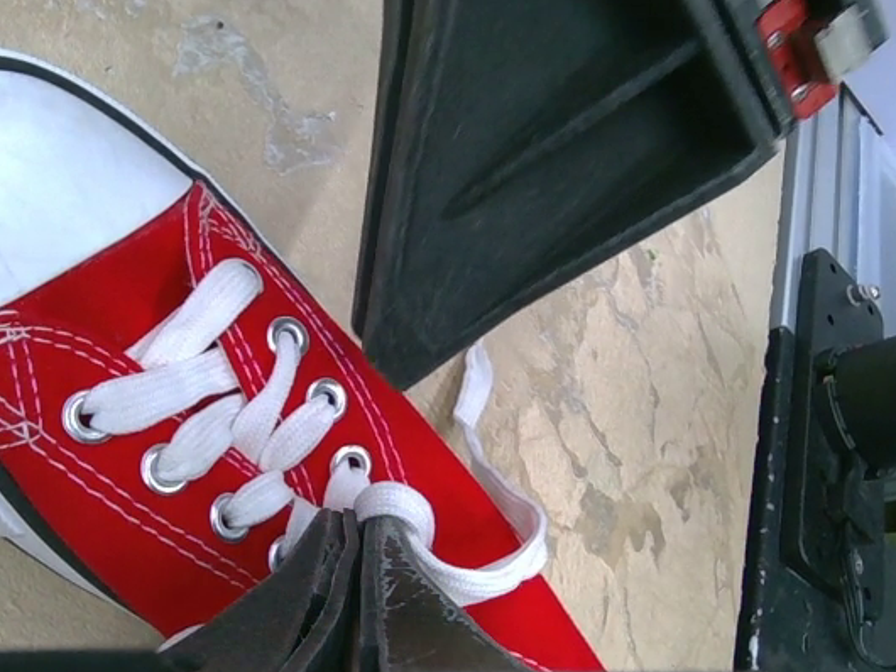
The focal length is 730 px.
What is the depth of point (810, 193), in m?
0.449
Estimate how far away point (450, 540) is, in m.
0.164
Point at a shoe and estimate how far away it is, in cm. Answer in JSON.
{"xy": [122, 386], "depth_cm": 13.2}
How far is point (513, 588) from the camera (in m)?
0.161
